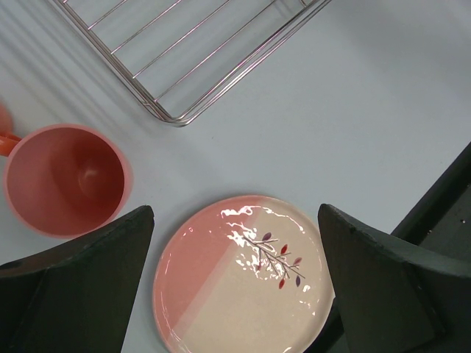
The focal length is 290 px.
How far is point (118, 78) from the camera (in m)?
0.295
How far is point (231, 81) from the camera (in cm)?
32.1
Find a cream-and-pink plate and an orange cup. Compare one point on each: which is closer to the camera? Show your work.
Cream-and-pink plate: pixel (243, 284), depth ≈ 32.3 cm
Orange cup: pixel (68, 178), depth ≈ 26.9 cm
Depths: 26.9 < 32.3
Answer: orange cup
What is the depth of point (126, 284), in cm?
11.5
